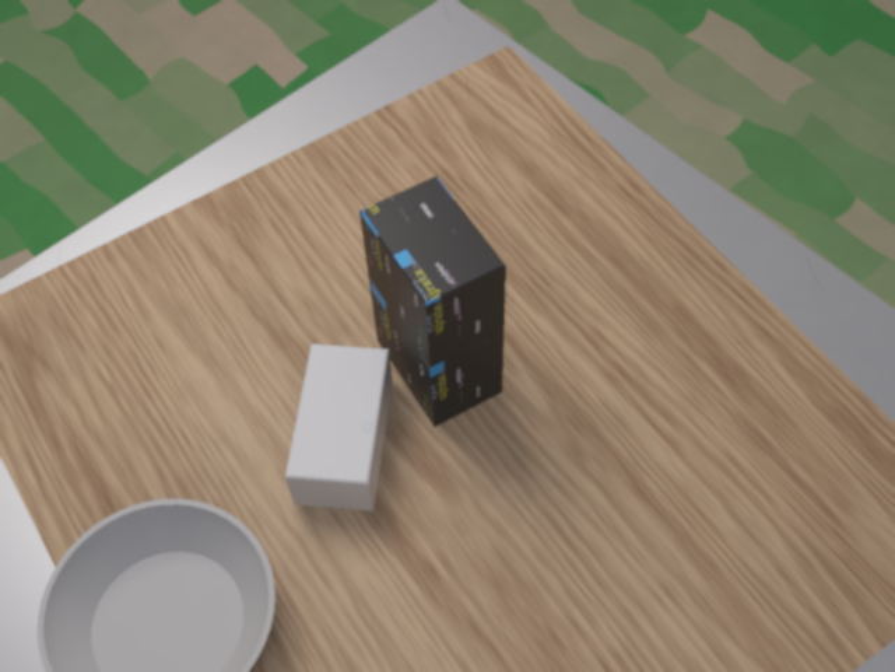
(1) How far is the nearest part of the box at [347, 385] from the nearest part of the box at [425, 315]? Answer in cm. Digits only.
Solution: 0.4
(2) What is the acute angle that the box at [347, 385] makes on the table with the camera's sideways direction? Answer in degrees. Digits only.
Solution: 84
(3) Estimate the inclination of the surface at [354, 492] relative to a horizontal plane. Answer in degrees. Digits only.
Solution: 90
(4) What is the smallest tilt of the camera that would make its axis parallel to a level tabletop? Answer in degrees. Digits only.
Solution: 57
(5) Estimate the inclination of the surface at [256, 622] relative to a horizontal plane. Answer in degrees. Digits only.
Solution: 55
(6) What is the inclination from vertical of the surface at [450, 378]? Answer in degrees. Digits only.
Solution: 0
